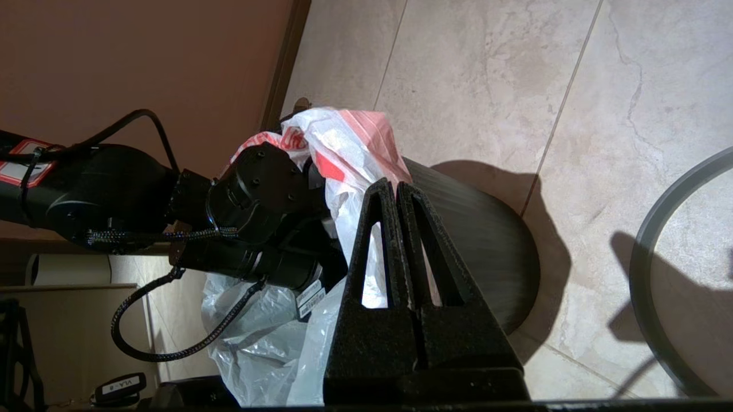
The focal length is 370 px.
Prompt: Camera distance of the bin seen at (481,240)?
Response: That's 0.323 metres.

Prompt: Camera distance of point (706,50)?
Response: That's 0.334 metres.

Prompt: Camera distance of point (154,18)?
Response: That's 0.649 metres.

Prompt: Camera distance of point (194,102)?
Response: That's 0.735 metres.

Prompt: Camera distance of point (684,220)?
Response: That's 0.329 metres.

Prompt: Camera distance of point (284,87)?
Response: That's 0.846 metres.

